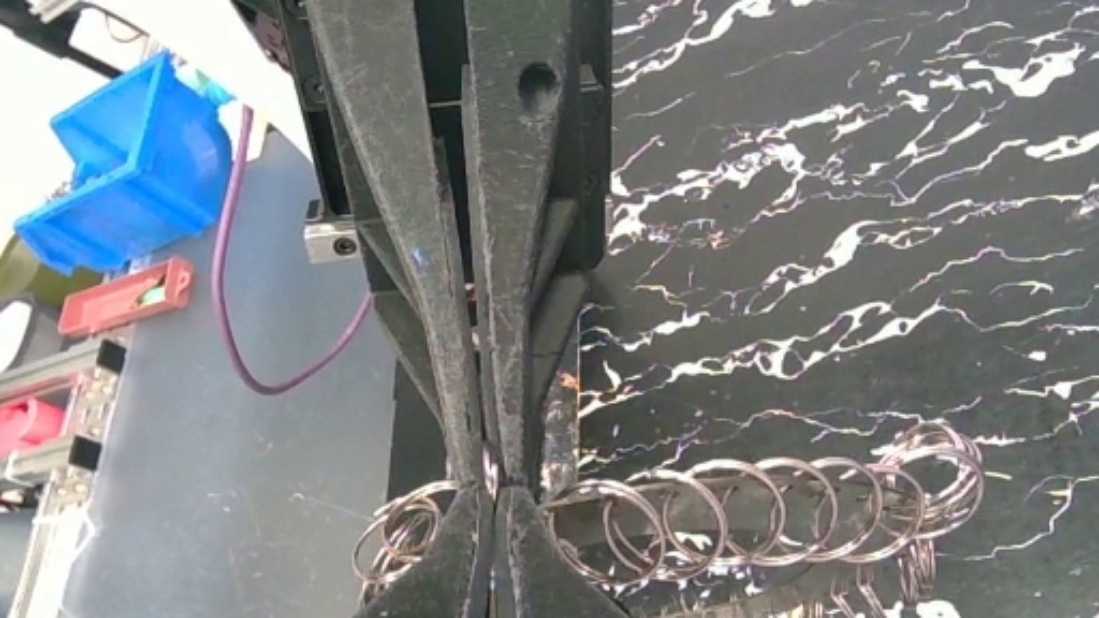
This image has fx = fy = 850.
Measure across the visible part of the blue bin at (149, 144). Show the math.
Actual size ≈ 24.4 cm
Edge pixels: (18, 233), (217, 122)
Size in pixels = √((217 - 18)² + (233 - 122)²) = 228 px
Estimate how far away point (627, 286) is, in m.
0.567
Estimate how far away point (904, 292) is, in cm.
46.4
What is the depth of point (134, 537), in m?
0.759
